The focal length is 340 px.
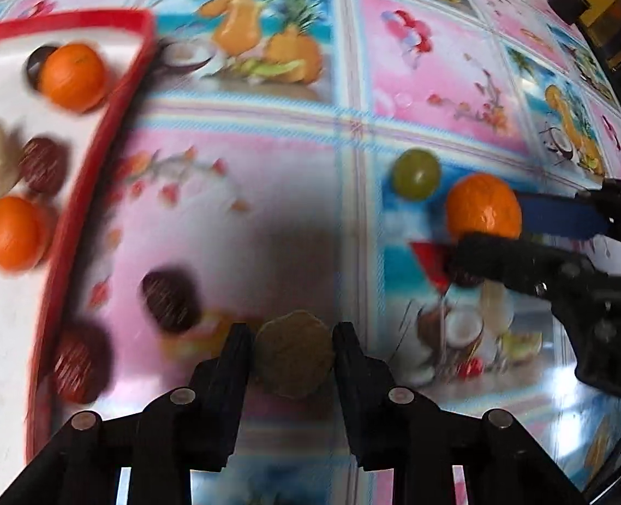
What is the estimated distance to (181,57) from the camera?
0.512 feet

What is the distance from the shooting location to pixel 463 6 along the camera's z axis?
23.2cm

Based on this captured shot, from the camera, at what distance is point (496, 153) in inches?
7.37

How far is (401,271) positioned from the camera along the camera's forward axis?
153 mm

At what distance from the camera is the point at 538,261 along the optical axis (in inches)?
3.77

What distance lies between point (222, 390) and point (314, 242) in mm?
81

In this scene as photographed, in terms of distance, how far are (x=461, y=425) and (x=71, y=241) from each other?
142 mm

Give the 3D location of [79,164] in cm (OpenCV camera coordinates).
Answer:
(-10.8, -4.2, 12.8)

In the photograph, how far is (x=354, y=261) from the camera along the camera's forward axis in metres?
0.15

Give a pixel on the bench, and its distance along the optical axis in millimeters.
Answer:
(416,68), 189 millimeters

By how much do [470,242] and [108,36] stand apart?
21.4 centimetres

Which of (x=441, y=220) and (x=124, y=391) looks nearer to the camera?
(x=124, y=391)

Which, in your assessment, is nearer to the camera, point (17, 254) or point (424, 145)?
point (17, 254)

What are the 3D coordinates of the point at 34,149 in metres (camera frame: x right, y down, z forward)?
(-0.122, -0.046, 0.106)

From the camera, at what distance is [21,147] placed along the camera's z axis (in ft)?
0.39

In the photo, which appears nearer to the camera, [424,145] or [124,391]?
[124,391]

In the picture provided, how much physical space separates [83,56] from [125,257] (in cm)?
9.8

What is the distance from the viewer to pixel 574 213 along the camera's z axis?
11.4cm
